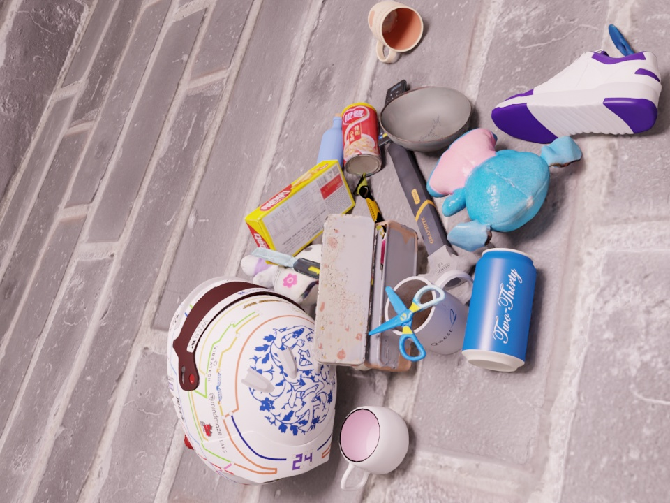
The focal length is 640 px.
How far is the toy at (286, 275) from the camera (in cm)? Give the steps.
Endpoints: (240, 262), (321, 262)
Real span ≈ 14.0 cm
Apparent span = 321 - 240 = 81 px
Depth = focal length * real span / apparent span = 640 * 14.0 / 81 = 110.6 cm
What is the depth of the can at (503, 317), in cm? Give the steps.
Endpoints: (509, 248), (491, 370)
Real span ≈ 15.9 cm
Apparent span = sqrt((509 - 491)^2 + (370 - 248)^2) = 123 px
Depth = focal length * real span / apparent span = 640 * 15.9 / 123 = 82.7 cm
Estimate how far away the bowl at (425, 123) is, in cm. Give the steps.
Endpoints: (380, 117), (470, 117)
Real span ≈ 14.9 cm
Apparent span = 470 - 380 = 90 px
Depth = focal length * real span / apparent span = 640 * 14.9 / 90 = 106.0 cm
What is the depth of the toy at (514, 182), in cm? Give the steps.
Endpoints: (437, 161), (578, 160)
Real span ≈ 19.7 cm
Apparent span = sqrt((578 - 437)^2 + (161 - 160)^2) = 141 px
Depth = focal length * real span / apparent span = 640 * 19.7 / 141 = 89.4 cm
